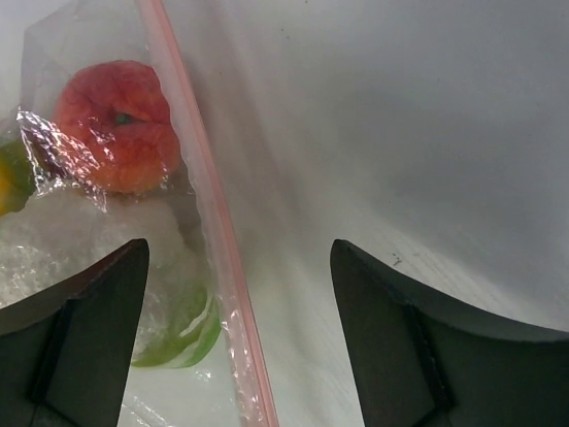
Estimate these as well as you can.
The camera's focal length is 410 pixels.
From the tips of the fingers, how far is it to the bag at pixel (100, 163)? Roughly is fine.
3 inches.
